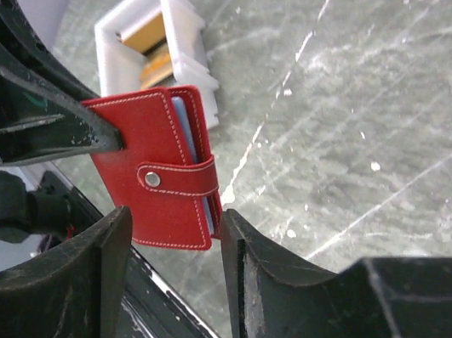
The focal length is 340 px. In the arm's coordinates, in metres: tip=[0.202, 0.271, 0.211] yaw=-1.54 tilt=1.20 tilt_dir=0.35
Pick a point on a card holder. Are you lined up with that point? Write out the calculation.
Card holder: at (154, 177)
Going straight down, the gripper lands at: (324, 227)
Gap right in the picture: about -0.043 m
Gap up in the picture: about 0.023 m
Picture right, in the arm's axes = (cos(yaw), sin(yaw)) = (cos(-1.54), sin(-1.54)) = (0.031, -1.000)
Picture up, in the arm's axes = (-sin(yaw), cos(yaw)) = (1.000, 0.031)
Move = gap right * picture right + gap up * picture up = -0.043 * (0.031, -1.000) + 0.023 * (1.000, 0.031) = (0.022, 0.044) m
Goal = tip + move = (0.202, 0.271) + (0.022, 0.044) = (0.224, 0.315) m
Distance to move = sqrt(0.022^2 + 0.044^2) = 0.049 m
Lined up (within 0.02 m)? 0.049 >= 0.02, so no
